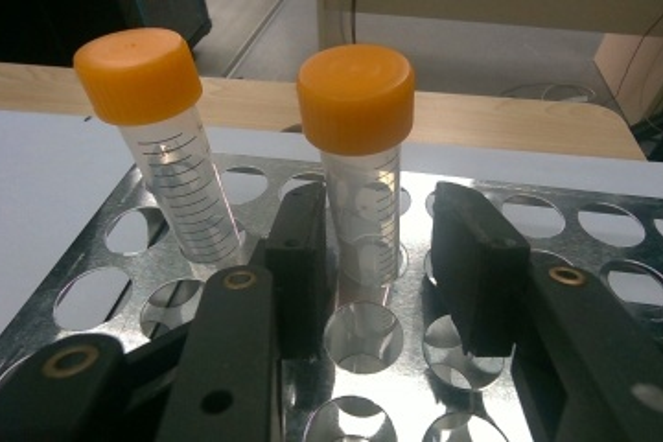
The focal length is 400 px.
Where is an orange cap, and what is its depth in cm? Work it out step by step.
Location: (356, 78)
Edge pixels: (299, 99), (413, 99)
Apparent span = 413 - 299 = 114 px
Physical span ≈ 2.0 cm
Distance from the camera = focal length × physical span / apparent span = 400 × 2.0 / 114 = 7.0 cm
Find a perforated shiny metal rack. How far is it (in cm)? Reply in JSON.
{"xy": [393, 385], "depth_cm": 7.9}
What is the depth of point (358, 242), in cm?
8.4
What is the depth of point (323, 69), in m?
0.07
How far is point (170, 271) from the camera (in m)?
0.11
